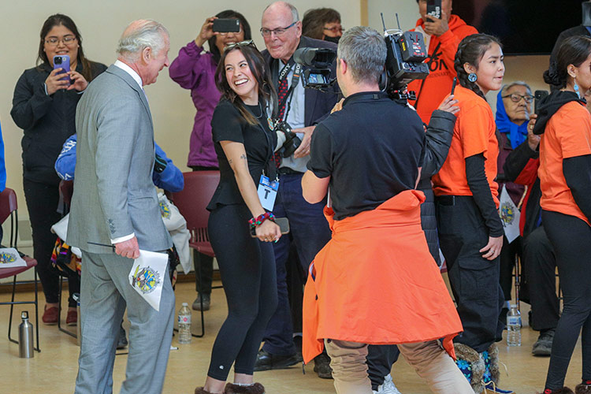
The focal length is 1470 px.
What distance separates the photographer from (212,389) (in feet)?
19.5

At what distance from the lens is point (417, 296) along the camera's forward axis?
4478 millimetres

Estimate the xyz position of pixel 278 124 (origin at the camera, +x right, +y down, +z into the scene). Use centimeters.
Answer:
(-8, -33, 662)

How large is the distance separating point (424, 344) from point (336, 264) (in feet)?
1.38

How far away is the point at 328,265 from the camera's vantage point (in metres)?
4.59

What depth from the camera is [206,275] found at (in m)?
10.0

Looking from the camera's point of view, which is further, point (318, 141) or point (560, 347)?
point (560, 347)

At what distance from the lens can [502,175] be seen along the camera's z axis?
8948mm

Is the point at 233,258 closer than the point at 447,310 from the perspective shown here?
No

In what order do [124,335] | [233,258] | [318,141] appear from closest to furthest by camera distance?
[318,141]
[233,258]
[124,335]

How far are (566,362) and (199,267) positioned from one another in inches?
161

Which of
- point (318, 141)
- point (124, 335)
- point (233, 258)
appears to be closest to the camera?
point (318, 141)

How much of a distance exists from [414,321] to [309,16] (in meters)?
5.84

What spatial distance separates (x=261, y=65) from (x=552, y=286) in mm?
2679

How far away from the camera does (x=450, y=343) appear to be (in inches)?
185

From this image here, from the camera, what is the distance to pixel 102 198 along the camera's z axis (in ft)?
15.9

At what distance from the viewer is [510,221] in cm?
882

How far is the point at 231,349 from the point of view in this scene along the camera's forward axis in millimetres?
5918

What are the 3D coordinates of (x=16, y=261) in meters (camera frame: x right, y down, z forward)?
(-1.51, 0.35, 7.91)

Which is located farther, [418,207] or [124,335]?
[124,335]

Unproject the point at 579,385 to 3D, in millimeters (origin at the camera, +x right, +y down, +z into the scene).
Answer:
(1223, 813, 6310)

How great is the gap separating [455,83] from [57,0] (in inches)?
215

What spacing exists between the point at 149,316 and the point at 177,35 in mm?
6777
